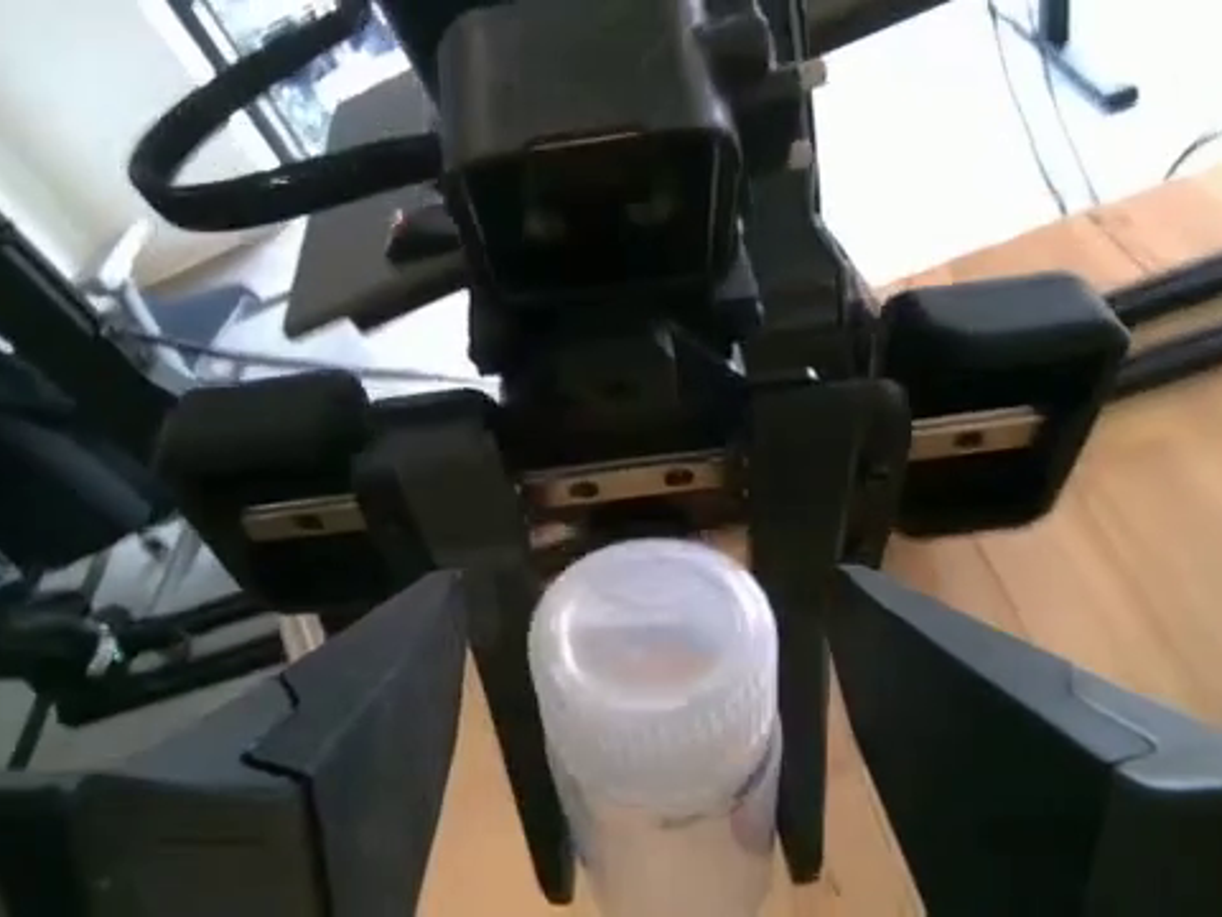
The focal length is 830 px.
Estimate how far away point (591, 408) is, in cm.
16.1
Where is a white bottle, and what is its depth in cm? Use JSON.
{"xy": [653, 625], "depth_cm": 9.9}
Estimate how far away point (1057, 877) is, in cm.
6.4
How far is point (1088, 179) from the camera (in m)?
1.840
